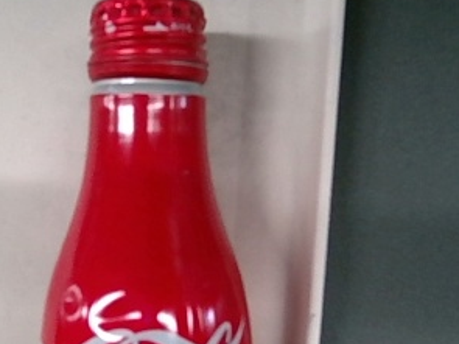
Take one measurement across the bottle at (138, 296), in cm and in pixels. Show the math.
Real size ≈ 4.7 cm
Edge pixels: (49, 296), (245, 296)
Size in pixels = 245 − 49 = 196 px
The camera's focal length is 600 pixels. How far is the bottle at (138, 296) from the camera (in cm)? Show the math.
Distance from the camera = focal length × real size ÷ size in pixels = 600 × 4.7 ÷ 196 = 14.4 cm
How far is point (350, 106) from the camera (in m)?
0.170
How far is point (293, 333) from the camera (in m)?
0.178
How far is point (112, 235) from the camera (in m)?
0.136
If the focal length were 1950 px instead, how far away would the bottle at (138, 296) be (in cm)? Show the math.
Distance from the camera = focal length × real size ÷ size in pixels = 1950 × 4.7 ÷ 196 = 46.8 cm
